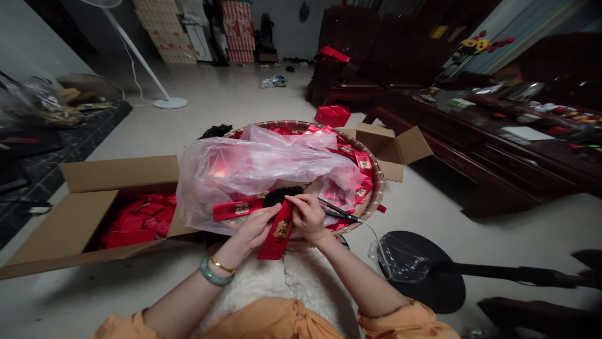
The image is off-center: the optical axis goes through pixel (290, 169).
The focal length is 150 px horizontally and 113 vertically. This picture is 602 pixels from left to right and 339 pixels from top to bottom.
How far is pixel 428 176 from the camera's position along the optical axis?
1179 mm

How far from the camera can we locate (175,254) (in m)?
0.66

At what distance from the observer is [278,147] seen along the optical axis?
0.36 m

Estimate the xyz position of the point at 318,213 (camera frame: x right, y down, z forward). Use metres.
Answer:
(0.053, 0.112, 0.281)

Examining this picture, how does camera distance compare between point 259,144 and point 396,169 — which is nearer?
point 259,144

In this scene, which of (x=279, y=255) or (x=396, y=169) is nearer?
(x=279, y=255)

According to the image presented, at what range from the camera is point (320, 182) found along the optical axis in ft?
1.76

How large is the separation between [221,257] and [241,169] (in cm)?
25.2

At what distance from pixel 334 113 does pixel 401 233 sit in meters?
1.48

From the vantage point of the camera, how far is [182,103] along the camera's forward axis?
5.518 ft

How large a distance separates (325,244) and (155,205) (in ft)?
2.44

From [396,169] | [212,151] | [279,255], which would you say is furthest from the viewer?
[396,169]

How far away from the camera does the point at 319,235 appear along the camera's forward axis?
0.960 ft

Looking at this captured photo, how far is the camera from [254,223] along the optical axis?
282mm

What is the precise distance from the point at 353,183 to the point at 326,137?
0.25 meters

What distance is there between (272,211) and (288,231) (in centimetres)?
6.6

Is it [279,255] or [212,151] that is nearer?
[279,255]

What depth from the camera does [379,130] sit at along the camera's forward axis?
111.7cm

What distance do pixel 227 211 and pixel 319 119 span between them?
5.217 feet

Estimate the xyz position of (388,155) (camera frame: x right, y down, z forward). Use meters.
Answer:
(0.679, -0.129, 1.013)

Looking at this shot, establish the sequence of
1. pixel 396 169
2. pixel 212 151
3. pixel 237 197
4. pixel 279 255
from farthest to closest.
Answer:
pixel 396 169, pixel 237 197, pixel 212 151, pixel 279 255

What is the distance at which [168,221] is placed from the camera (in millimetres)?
599

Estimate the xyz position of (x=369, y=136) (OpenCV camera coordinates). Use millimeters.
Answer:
(577, -316, 1075)
